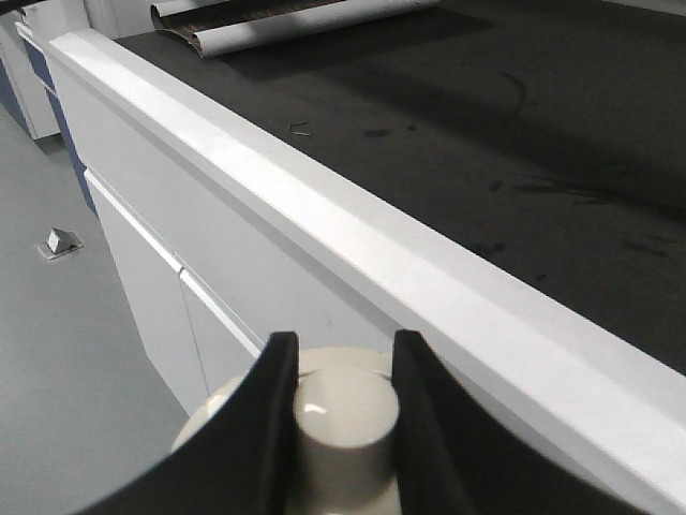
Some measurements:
the spot at (x=27, y=440) z-depth ... 47.6 in
depth of the spot at (x=465, y=308) ... 11.3 in
measured depth of the spot at (x=127, y=112) ... 22.6 in
distance the spot at (x=90, y=256) to the spot at (x=27, y=440) ... 26.6 in
farther object (the spot at (x=293, y=347) | the spot at (x=121, y=374)) ... the spot at (x=121, y=374)
farther of the spot at (x=90, y=256) and the spot at (x=465, y=281) ... the spot at (x=90, y=256)
estimated 3D distance, the spot at (x=465, y=308) to the spot at (x=465, y=281) ... 0.9 in
